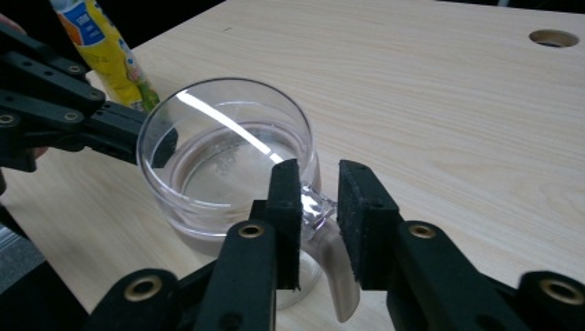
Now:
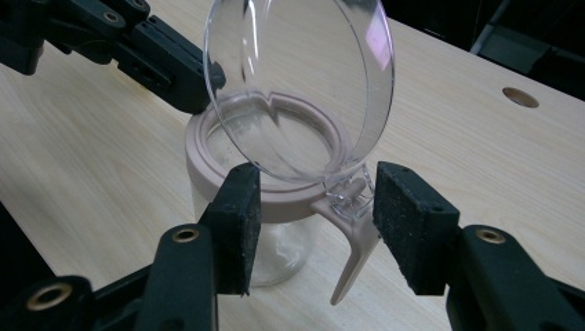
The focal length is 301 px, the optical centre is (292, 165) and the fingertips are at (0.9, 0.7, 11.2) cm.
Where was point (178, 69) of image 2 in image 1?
[133, 140]
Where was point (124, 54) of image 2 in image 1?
[89, 140]
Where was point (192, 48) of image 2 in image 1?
[146, 118]
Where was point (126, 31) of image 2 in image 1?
[86, 122]
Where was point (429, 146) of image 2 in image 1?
[445, 124]
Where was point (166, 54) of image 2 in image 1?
[121, 131]
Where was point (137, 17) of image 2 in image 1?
[93, 107]
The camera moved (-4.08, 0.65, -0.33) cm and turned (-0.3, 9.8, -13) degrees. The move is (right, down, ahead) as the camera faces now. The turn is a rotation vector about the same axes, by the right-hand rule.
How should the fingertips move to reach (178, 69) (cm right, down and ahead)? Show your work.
Same point in image 1: (133, 140)
Lens distortion: small
With the camera's turn undone = (133, 140) rotated by (0.3, -9.8, 13) degrees = (72, 90)
Parallax in x = 72 - 178 = -106 px
Pixels from centre = 72 - 292 = -220 px
Depth = (focal length · move right - pixels from centre · move ahead) / parallax = (301 · (-4.08) - (-220) · (-0.33)) / (-106) = (-1228.08 - 72.6) / (-106) = -1300.68 / (-106) = 12.3 cm
Right of the camera = (x - centre x) · depth / focal length = (178 - 292) · 12.3 / 301 = -4.7 cm
Down from the camera = (y - centre y) · depth / focal length = (69 - 165) · 12.3 / 301 = -3.9 cm
Offset = (right, down, depth) - fingertips = (-4.7, -3.9, 12.3) - (0.9, 0.7, 11.2) = (-5.6, -4.6, 1.1) cm
If I closed now, would that point be between the fingertips? no
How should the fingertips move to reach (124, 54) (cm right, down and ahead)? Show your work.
Same point in image 1: (89, 140)
Lens distortion: small
With the camera's turn undone = (89, 140) rotated by (0.3, -9.8, 13) degrees = (17, 77)
Parallax in x = 17 - 124 = -107 px
Pixels from centre = 17 - 292 = -275 px
Depth = (focal length · move right - pixels from centre · move ahead) / parallax = (301 · (-4.08) - (-275) · (-0.33)) / (-107) = (-1228.08 - 90.75) / (-107) = -1318.83 / (-107) = 12.3 cm
Right of the camera = (x - centre x) · depth / focal length = (124 - 292) · 12.3 / 301 = -6.9 cm
Down from the camera = (y - centre y) · depth / focal length = (54 - 165) · 12.3 / 301 = -4.5 cm
Offset = (right, down, depth) - fingertips = (-6.9, -4.5, 12.3) - (0.9, 0.7, 11.2) = (-7.8, -5.2, 1.1) cm
If I closed now, would that point be between the fingertips? no
